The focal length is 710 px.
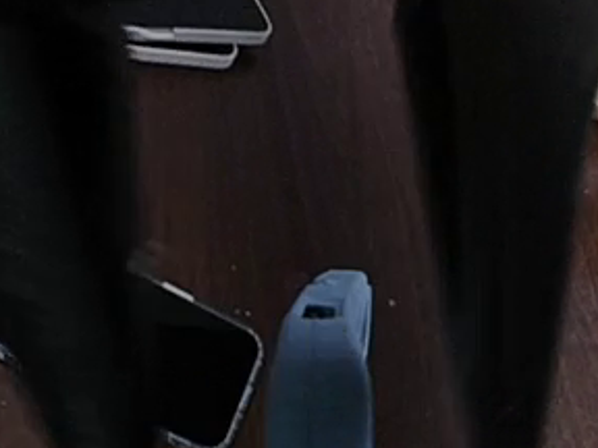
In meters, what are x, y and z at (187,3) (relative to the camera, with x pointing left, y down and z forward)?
(0.079, -0.155, 0.477)

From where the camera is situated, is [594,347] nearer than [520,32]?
No

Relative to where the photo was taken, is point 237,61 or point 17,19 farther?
point 237,61

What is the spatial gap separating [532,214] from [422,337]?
363 millimetres

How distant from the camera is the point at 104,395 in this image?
0.07m

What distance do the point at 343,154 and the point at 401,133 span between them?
64mm

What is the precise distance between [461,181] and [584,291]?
48.3 cm

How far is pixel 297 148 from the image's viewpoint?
46.7 cm

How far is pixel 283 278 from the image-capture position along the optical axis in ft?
1.31

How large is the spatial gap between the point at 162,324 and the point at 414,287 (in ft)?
0.54

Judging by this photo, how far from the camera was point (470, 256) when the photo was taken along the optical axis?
6.2cm

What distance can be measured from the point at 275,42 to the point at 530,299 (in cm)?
48.8

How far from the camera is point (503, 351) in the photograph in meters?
0.06

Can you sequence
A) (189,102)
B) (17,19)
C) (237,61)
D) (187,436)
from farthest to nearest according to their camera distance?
(237,61) → (189,102) → (187,436) → (17,19)

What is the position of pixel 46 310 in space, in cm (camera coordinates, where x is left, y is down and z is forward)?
(2.3, 0.8, 6.1)

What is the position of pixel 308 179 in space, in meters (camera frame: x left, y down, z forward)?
(-0.006, -0.029, 0.453)

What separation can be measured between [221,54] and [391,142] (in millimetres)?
138

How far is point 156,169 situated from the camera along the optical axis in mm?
410

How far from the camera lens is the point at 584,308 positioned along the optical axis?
1.600ft

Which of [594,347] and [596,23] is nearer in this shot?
[596,23]

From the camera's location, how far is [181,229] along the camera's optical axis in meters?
0.39

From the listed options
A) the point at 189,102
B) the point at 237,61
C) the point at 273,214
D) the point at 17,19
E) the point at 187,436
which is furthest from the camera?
the point at 237,61

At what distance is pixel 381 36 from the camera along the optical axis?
590 mm
